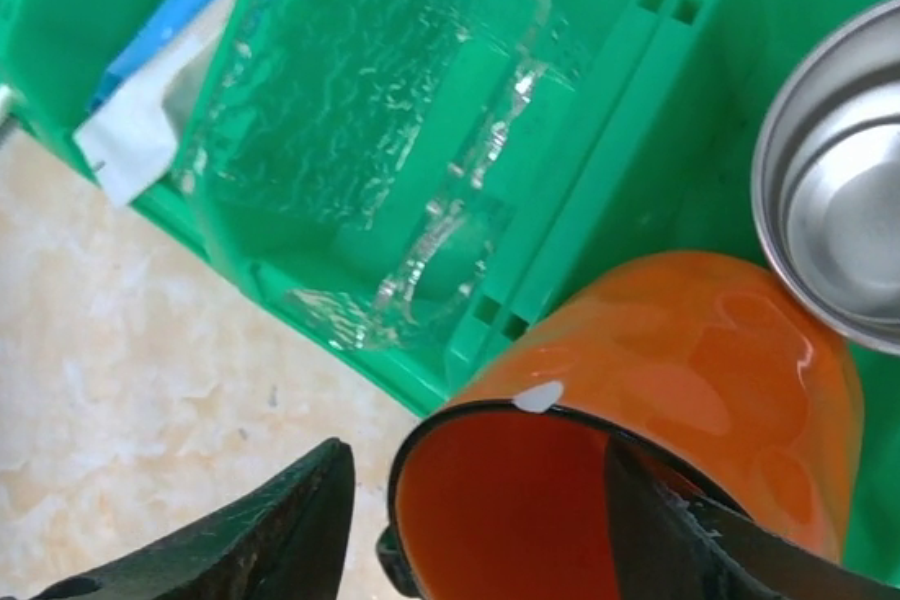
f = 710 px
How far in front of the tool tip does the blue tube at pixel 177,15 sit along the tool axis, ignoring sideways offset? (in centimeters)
21.3 cm

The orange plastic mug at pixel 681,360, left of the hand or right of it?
Right

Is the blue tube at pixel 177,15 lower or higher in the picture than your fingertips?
Higher

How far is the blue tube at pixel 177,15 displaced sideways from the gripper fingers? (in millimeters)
127 mm to the left

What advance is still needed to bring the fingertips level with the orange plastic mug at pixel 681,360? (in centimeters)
0.7 cm

